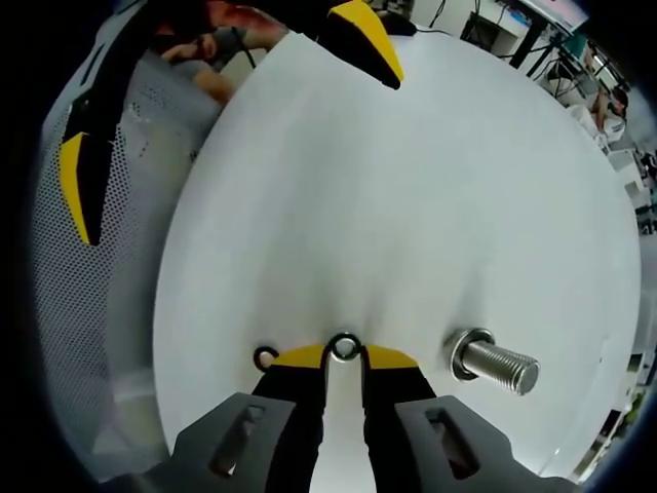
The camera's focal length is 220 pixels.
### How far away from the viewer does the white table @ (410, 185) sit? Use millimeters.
138 millimetres

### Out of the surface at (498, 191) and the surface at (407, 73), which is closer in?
the surface at (498, 191)

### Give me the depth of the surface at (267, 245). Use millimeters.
133 millimetres

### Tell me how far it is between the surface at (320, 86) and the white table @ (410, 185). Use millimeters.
123 millimetres

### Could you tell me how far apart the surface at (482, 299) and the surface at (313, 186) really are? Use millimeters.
141 millimetres

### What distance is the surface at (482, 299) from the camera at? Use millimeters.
125 millimetres

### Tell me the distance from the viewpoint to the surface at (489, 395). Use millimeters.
112 millimetres

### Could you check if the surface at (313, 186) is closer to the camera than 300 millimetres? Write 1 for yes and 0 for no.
1

